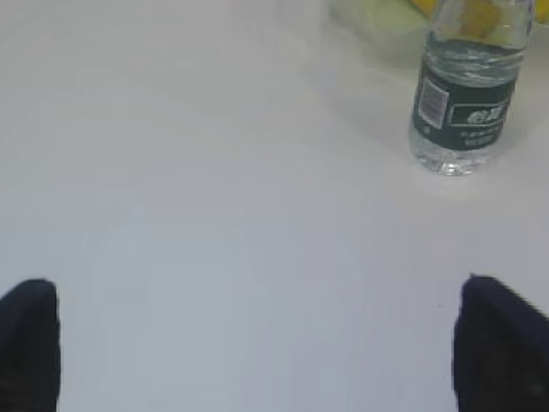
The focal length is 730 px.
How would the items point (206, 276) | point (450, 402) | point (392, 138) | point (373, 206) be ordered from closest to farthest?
point (450, 402), point (206, 276), point (373, 206), point (392, 138)

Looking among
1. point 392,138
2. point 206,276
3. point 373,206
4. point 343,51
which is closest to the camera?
point 206,276

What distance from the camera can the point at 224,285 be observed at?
0.44 meters

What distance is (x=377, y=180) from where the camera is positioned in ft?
1.64

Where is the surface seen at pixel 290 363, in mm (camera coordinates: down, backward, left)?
(86, -410, -8)

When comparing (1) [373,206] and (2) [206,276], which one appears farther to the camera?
(1) [373,206]

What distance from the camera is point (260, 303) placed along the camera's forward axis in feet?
1.43

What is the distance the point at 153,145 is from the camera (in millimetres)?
520

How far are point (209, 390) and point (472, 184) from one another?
225 millimetres

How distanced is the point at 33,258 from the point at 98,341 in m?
0.08

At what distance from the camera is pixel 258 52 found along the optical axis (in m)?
0.59

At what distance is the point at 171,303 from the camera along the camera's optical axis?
43.4cm

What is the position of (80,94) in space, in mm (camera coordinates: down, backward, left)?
(-87, -556, 150)

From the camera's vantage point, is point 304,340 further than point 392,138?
No

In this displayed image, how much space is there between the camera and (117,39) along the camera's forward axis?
604mm

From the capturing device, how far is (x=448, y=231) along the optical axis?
47.2 cm

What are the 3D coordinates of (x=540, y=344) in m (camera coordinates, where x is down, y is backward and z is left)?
(0.017, -0.098, -0.034)

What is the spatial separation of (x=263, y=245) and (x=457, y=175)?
0.478 feet

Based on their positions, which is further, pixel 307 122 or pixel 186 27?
pixel 186 27

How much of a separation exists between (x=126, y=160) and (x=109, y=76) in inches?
3.86

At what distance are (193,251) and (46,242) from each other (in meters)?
0.09

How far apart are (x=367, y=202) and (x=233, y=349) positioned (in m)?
0.14

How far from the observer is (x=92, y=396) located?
39.5 cm
